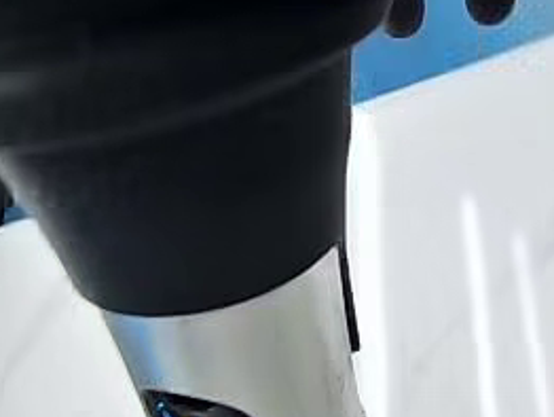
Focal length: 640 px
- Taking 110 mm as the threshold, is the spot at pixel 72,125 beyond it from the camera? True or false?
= False
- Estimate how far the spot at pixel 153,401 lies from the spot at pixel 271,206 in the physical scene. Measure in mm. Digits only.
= 28
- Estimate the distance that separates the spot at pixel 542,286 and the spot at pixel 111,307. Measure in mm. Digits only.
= 839
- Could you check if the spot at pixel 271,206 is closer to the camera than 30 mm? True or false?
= False
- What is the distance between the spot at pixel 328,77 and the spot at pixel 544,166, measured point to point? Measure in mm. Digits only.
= 891
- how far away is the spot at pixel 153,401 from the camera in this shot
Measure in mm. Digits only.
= 77
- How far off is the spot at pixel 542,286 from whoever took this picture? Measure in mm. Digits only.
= 816
